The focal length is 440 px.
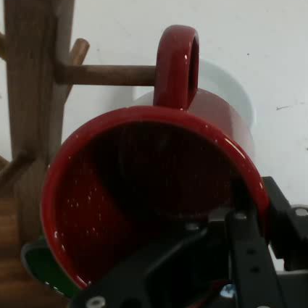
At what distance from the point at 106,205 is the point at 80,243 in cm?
3.1

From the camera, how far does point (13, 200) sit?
17.35 inches

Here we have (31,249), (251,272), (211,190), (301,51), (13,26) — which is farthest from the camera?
(301,51)

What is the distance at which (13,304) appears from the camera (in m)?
0.403

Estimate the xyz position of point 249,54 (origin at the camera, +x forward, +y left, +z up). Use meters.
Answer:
(0.652, -0.143, 0.150)

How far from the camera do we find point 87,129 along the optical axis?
17.1 centimetres

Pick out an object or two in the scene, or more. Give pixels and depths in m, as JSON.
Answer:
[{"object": "mug handle", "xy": [175, 64], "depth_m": 0.175}, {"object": "wooden mug tree", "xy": [30, 86], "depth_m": 0.209}]

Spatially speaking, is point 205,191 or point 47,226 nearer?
point 47,226

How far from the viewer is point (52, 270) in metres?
0.343

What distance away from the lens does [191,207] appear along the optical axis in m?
0.250

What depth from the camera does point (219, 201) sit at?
9.52 inches

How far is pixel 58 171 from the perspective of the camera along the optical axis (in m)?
0.177

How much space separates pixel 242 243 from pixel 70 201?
9.9 cm

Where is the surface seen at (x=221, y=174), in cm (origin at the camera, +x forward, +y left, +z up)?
(23.4, -3.6, -1.1)

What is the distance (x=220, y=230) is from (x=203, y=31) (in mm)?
543

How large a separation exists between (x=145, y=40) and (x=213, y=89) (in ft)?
0.430

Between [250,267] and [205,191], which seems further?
[205,191]

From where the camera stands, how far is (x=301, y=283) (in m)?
0.113
